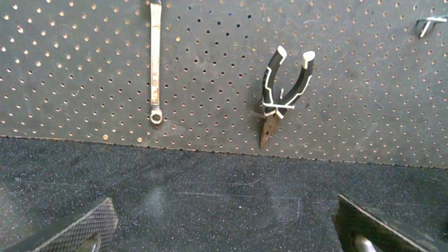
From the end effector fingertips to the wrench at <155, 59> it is 0.258 m.
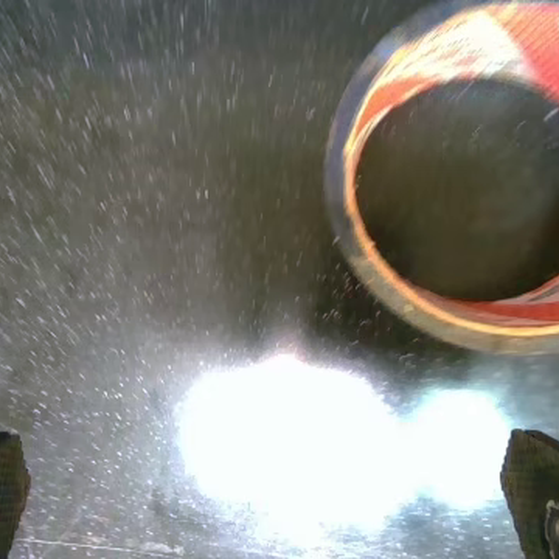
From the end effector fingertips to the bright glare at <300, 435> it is 0.097 m.
